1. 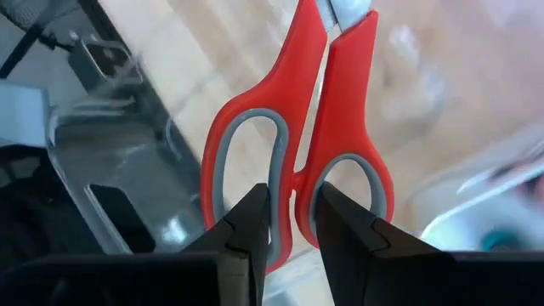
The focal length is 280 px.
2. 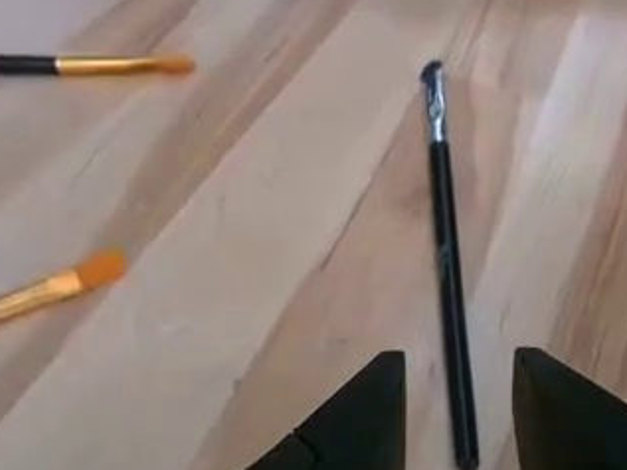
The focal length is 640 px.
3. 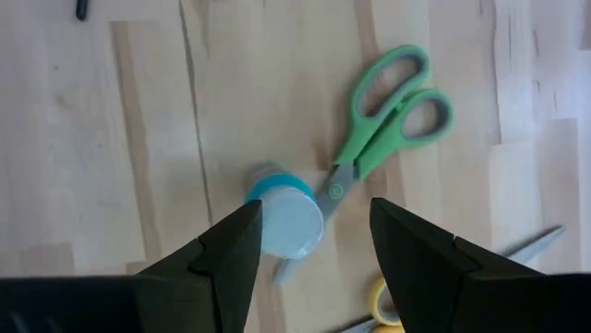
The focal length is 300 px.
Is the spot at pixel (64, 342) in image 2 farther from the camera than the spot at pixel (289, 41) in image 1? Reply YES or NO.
YES

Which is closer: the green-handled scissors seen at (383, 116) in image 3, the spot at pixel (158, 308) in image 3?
the spot at pixel (158, 308) in image 3

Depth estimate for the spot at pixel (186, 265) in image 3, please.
0.063 metres

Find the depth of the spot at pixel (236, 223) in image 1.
0.073 metres

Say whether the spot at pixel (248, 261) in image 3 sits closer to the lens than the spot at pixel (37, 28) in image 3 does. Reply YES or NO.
YES

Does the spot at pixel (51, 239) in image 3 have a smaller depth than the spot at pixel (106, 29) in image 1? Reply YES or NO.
YES

